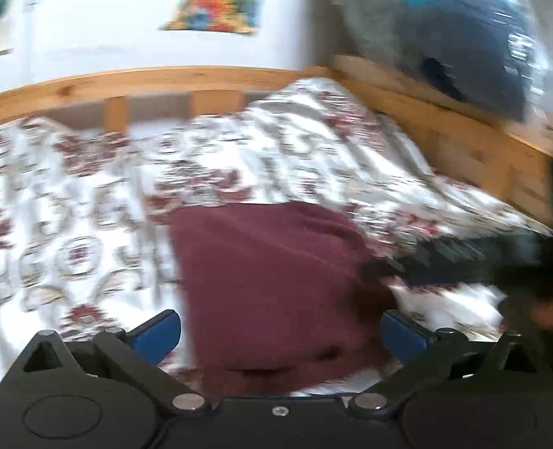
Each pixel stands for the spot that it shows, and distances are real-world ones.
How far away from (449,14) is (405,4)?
99 mm

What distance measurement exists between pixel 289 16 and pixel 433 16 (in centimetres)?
40.8

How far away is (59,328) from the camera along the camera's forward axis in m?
0.25

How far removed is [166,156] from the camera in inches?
20.55

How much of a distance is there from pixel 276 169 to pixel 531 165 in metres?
0.46

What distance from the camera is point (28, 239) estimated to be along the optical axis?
0.33m

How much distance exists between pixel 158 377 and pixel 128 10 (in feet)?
2.37

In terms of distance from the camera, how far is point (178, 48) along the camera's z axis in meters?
0.60

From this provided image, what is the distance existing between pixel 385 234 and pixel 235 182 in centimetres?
23.7

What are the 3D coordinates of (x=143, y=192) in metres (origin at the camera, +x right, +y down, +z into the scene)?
(-0.197, -0.049, 0.431)

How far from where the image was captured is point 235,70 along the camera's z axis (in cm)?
63.3

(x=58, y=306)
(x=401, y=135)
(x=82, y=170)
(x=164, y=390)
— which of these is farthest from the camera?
(x=401, y=135)

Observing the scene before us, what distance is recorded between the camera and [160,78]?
0.56 meters

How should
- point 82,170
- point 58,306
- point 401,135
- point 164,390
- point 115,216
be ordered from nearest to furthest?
point 164,390 < point 58,306 < point 115,216 < point 82,170 < point 401,135

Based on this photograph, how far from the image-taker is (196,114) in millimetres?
640

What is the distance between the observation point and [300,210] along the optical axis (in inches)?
15.30

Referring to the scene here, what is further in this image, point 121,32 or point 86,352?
point 121,32

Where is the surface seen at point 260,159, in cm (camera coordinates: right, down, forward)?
(-2.7, -11.0, 52.0)

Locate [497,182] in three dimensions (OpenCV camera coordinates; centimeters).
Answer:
(40.7, -8.2, 46.3)

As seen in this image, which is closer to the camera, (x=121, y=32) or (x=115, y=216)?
(x=115, y=216)

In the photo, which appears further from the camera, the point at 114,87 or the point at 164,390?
the point at 114,87

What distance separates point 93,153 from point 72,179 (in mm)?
78

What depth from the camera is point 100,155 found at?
503mm
